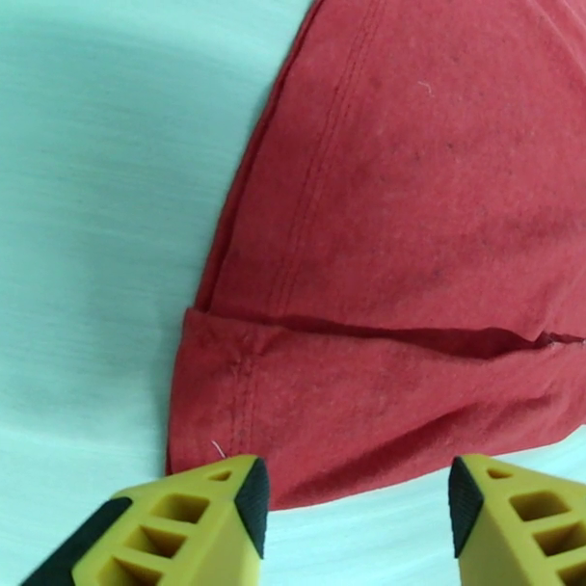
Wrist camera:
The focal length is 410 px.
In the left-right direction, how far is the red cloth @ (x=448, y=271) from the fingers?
4.2 centimeters right.
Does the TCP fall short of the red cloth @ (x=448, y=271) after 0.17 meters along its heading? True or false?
False.
